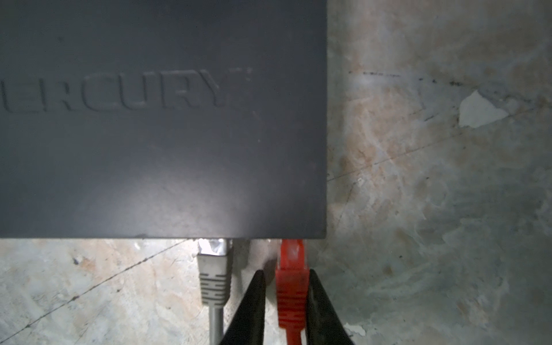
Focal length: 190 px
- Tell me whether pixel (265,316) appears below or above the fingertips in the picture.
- below
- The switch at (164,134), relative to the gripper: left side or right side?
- left
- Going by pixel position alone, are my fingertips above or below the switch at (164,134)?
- below
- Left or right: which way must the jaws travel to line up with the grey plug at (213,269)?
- left
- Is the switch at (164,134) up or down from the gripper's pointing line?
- up
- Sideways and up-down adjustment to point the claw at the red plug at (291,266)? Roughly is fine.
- right 0.00 m, then up 0.02 m
